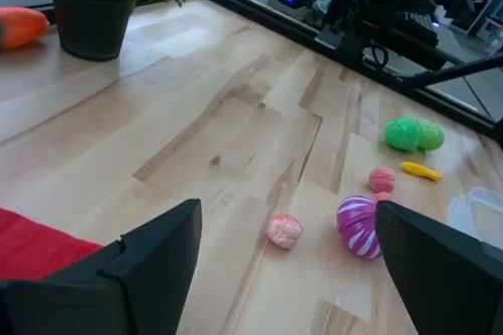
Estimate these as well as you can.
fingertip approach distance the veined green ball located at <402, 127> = 31.7 cm
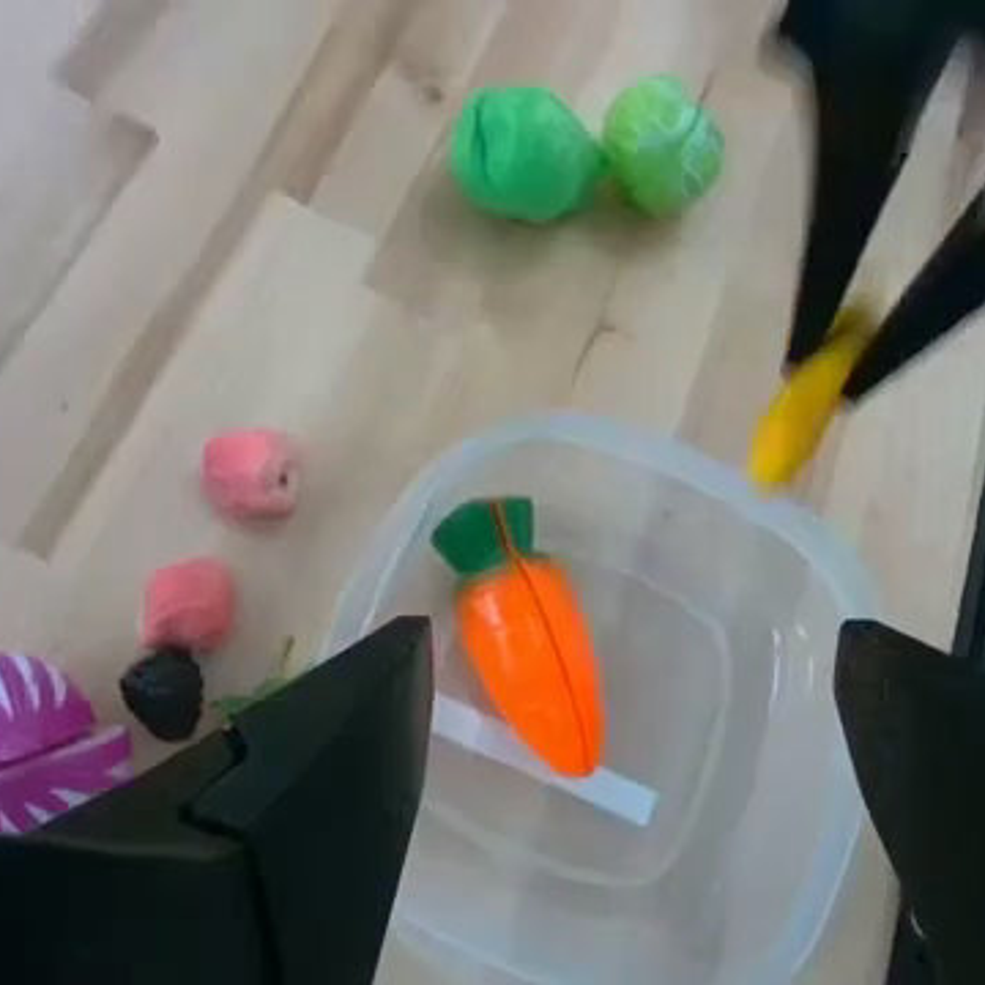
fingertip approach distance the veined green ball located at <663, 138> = 27.1 cm
